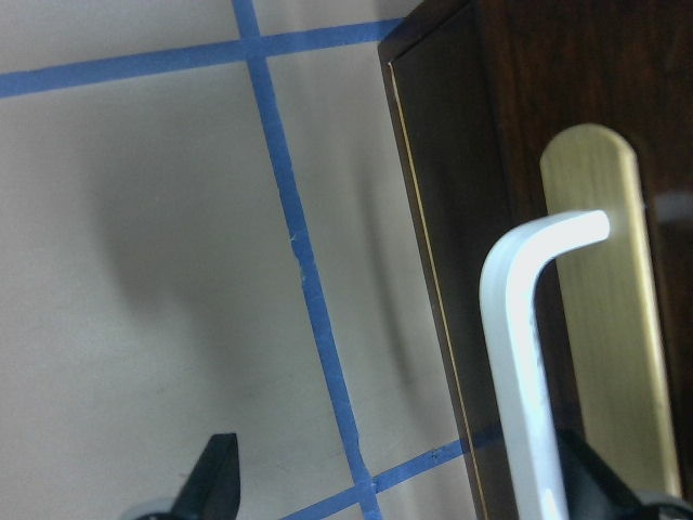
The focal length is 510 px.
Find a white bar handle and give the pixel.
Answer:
[520,326]

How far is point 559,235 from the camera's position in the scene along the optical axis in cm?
13.7

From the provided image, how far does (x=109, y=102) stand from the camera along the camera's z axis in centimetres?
23.0

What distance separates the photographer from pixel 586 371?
0.525ft

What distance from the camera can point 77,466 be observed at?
245mm

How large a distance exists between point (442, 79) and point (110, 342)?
0.20m

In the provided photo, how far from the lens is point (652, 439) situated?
5.63 inches

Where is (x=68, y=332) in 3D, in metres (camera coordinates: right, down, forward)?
(-0.134, 0.034, 0.237)

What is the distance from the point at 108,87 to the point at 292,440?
0.656 ft

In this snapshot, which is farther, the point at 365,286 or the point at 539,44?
the point at 365,286

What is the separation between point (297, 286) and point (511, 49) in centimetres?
15.6

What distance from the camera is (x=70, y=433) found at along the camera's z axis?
0.24 meters

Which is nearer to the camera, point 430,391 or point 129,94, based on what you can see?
point 129,94

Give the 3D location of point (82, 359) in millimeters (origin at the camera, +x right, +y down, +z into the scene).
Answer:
(-130, 48, 240)

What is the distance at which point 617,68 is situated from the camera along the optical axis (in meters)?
0.13

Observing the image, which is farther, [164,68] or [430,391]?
[430,391]

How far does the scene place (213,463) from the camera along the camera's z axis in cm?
12.3

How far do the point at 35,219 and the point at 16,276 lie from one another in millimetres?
27
